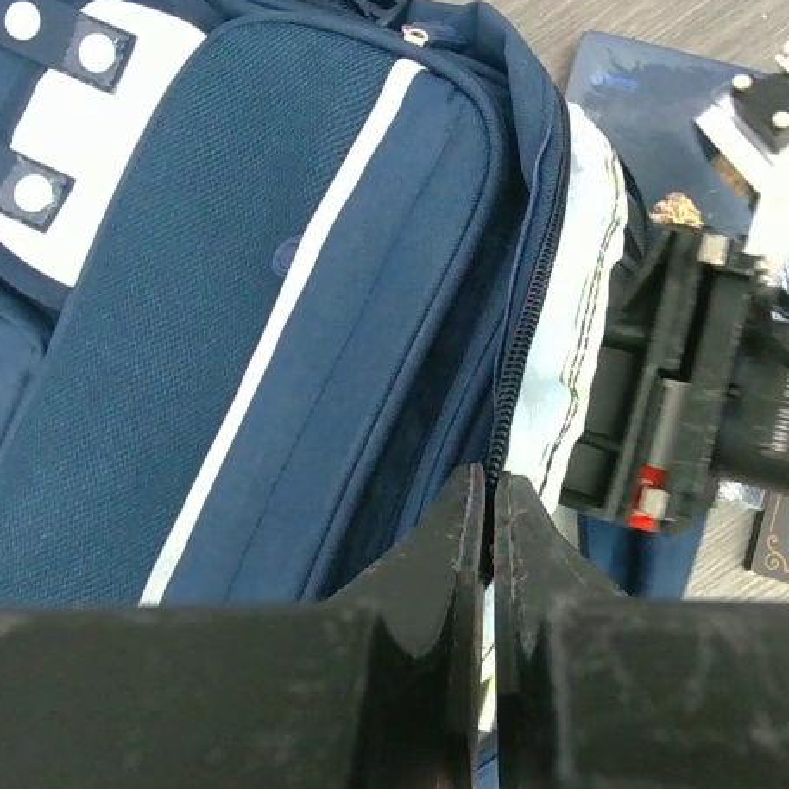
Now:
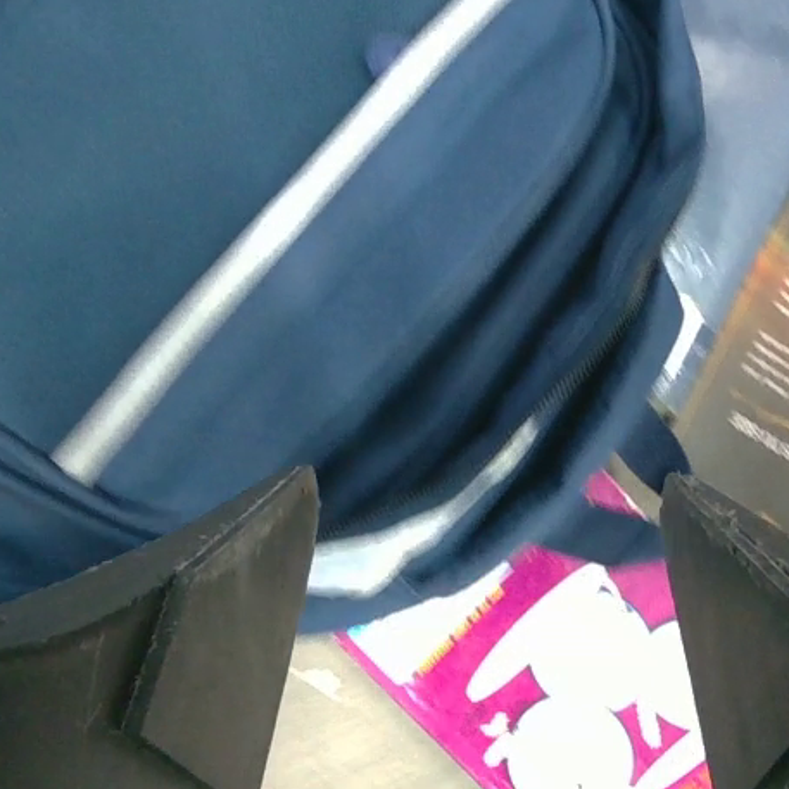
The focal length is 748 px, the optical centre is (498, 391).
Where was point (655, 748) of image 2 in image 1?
out of view
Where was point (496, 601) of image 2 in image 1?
hidden
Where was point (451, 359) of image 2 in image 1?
hidden
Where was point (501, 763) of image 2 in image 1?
out of view
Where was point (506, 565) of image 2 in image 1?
hidden
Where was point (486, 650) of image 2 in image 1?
hidden
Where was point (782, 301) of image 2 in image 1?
out of view
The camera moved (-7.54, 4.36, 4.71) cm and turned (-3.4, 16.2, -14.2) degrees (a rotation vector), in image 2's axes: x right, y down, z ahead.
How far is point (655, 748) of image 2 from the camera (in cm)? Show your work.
Match in image 1: out of view, so can't triangulate
Depth ≈ 31.1 cm
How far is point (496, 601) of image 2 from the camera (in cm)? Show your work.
Match in image 1: hidden, so can't triangulate
Depth ≈ 31.3 cm
